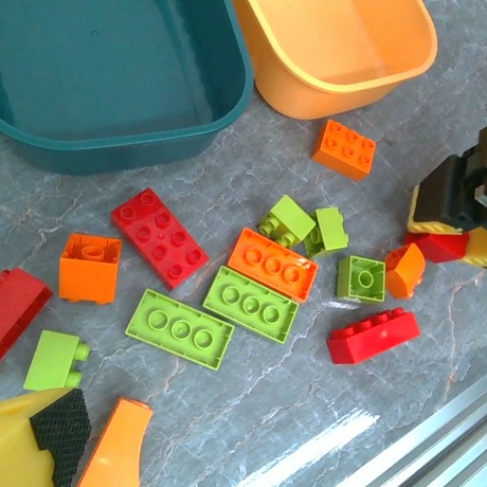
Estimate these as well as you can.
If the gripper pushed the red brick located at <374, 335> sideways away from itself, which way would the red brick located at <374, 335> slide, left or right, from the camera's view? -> right
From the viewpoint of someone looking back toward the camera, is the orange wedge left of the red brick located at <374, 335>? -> no
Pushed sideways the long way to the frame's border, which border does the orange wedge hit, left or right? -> right
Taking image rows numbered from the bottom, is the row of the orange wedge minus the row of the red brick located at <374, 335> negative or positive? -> negative
